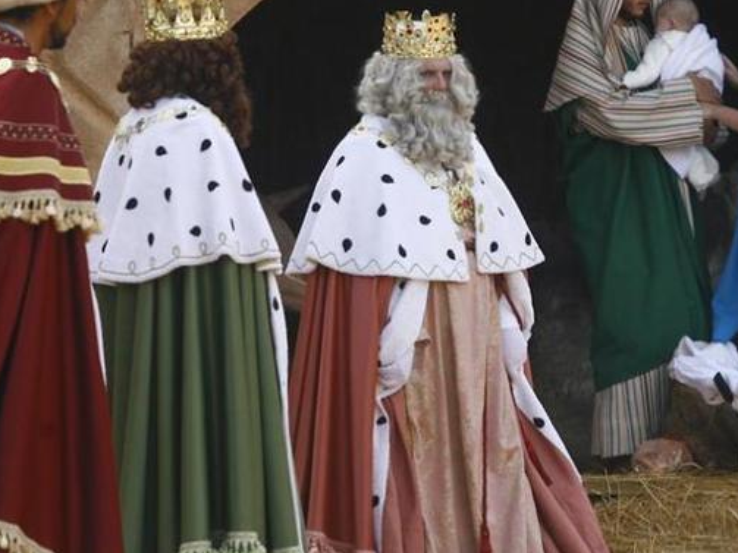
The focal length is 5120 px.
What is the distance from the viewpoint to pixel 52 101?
11.1 m

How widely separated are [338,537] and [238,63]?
189 cm

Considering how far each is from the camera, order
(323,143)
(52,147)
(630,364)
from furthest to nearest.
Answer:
(323,143) > (630,364) > (52,147)

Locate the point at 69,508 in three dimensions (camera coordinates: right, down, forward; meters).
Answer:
(-0.64, 0.49, 10.92)

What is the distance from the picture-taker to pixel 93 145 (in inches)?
667

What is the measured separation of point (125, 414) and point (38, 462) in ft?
5.59

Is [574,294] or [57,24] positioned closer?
[57,24]

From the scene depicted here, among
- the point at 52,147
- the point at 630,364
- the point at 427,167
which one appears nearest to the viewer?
the point at 52,147

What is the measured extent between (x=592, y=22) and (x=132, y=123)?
5664 millimetres

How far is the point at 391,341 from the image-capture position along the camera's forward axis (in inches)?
579

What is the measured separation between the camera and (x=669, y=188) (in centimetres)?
1855

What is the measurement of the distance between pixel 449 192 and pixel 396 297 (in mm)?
425

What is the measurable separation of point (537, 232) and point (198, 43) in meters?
9.10

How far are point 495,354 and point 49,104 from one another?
13.5ft

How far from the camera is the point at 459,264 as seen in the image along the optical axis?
48.7 ft

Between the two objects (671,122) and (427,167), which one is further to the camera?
(671,122)

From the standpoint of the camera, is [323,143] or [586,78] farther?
[323,143]

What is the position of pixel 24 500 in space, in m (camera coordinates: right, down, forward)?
(-0.72, 0.47, 10.77)

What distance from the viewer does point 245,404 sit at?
1247 cm

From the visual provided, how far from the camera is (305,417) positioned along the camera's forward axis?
14734mm

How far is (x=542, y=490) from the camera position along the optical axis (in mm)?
14967

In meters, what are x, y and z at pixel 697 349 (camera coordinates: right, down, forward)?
(1.16, 0.26, 18.01)

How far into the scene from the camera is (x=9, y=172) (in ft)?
35.8
